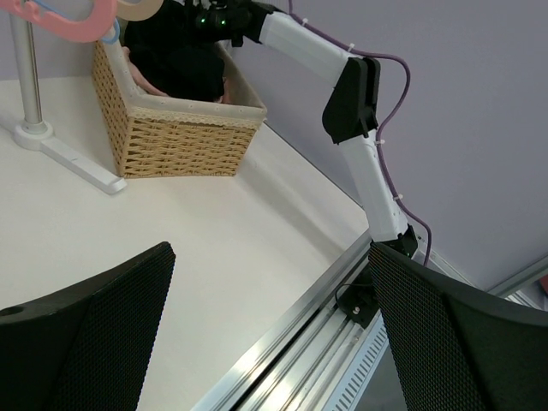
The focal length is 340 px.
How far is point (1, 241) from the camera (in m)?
0.449
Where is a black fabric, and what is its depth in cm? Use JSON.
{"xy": [183, 66], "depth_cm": 60.8}
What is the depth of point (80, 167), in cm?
56.6
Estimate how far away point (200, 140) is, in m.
0.630
